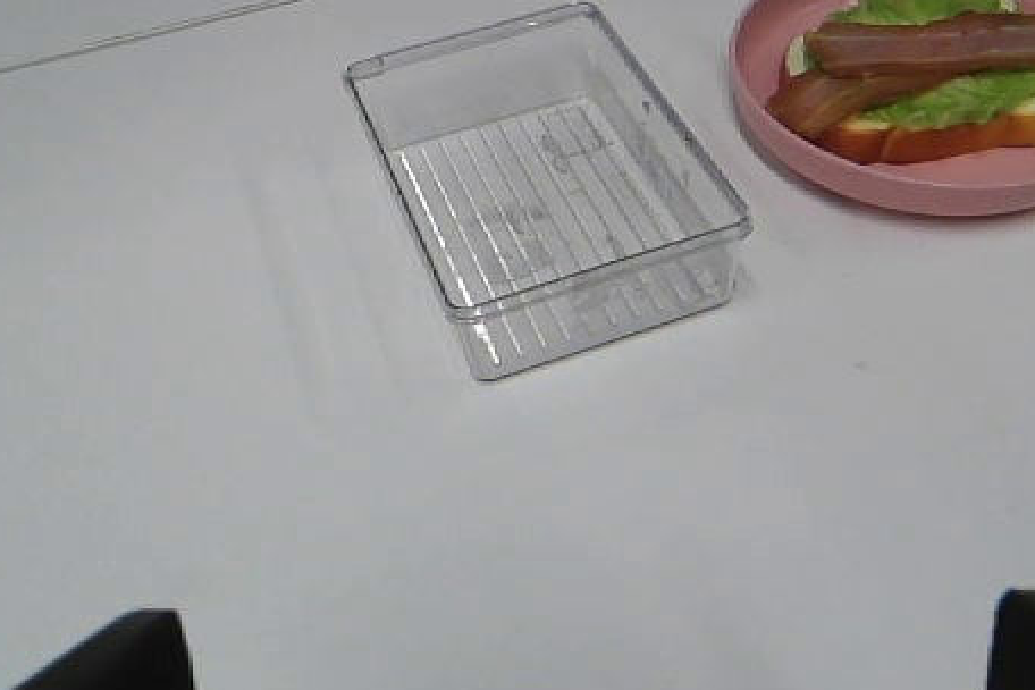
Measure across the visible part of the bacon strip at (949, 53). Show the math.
Physical size: about 2.9 cm
Edges: (948, 19), (951, 76)
Apparent size = sqrt((951 - 948)^2 + (76 - 19)^2) = 57 px
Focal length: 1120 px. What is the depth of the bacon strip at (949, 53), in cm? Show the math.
Distance from the camera = focal length * physical size / apparent size = 1120 * 2.9 / 57 = 57.0 cm
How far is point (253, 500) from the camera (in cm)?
44.3
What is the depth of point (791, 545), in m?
0.416
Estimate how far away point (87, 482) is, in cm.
45.4
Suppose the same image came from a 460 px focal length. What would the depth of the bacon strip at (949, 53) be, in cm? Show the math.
Distance from the camera = focal length * physical size / apparent size = 460 * 2.9 / 57 = 23.4 cm
